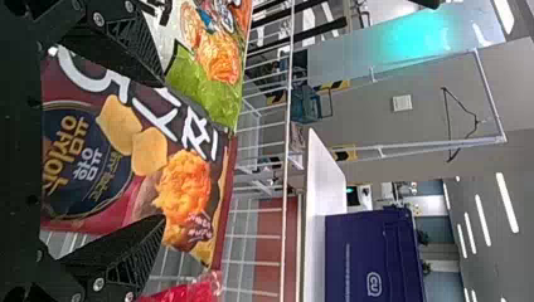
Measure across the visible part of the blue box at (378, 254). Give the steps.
Physical size: about 33.1 cm
Edge pixels: (325, 254), (418, 254)
Size in pixels = 418 - 325 = 93 px
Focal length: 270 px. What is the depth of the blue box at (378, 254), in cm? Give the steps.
Distance = focal length * physical size / size in pixels = 270 * 33.1 / 93 = 96.1 cm
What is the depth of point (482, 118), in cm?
173.7
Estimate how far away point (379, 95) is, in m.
2.17
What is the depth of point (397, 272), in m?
0.92
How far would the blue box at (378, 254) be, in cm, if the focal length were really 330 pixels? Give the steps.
Distance = focal length * physical size / size in pixels = 330 * 33.1 / 93 = 117.5 cm
